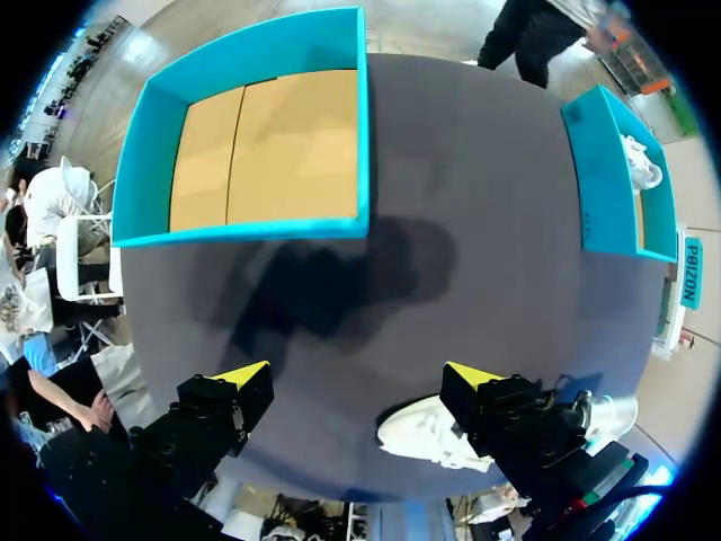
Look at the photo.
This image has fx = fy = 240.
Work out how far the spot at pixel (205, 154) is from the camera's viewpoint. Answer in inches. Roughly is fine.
12 inches
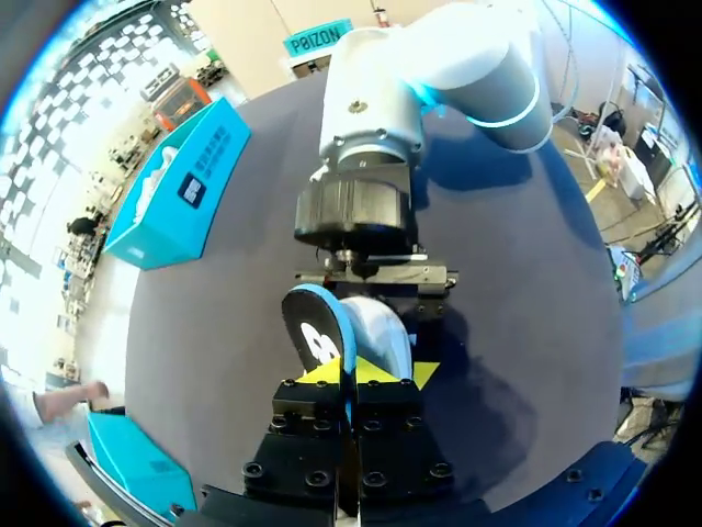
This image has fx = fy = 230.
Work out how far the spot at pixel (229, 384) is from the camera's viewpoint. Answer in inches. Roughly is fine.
10 inches
